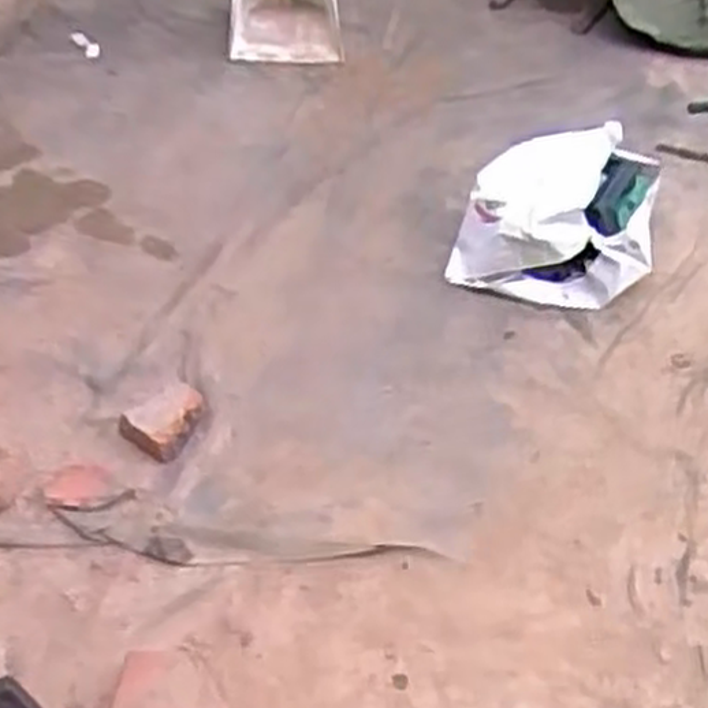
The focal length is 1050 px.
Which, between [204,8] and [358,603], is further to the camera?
[204,8]

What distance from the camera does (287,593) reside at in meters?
1.51

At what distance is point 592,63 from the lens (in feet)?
7.56

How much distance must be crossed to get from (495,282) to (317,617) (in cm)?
70.1

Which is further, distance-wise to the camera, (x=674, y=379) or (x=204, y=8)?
(x=204, y=8)

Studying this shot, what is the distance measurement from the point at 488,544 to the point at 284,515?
0.31 metres

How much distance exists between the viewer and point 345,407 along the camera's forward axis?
164.0cm

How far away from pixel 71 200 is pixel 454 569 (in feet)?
3.64

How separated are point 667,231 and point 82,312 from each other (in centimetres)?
102.5

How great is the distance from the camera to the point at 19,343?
181.8 cm

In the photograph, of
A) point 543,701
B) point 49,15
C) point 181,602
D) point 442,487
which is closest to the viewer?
point 543,701

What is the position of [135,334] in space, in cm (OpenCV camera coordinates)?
(-34.0, -2.4, 177.9)

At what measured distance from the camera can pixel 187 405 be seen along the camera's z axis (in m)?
1.69

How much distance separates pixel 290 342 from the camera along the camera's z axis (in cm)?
169.4

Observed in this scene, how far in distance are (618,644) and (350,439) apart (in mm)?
515

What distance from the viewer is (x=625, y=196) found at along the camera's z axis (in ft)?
5.89

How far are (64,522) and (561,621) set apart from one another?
728mm

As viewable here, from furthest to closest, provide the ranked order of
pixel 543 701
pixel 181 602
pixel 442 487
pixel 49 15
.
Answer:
pixel 49 15 > pixel 442 487 > pixel 181 602 > pixel 543 701

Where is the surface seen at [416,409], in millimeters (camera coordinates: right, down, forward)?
(96, 86, 1639)

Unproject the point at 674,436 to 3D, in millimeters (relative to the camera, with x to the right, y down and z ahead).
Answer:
(506, 127, 1617)

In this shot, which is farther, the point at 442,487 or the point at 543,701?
the point at 442,487

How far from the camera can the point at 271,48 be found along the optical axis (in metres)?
2.51

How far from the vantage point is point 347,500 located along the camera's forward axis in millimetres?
1589
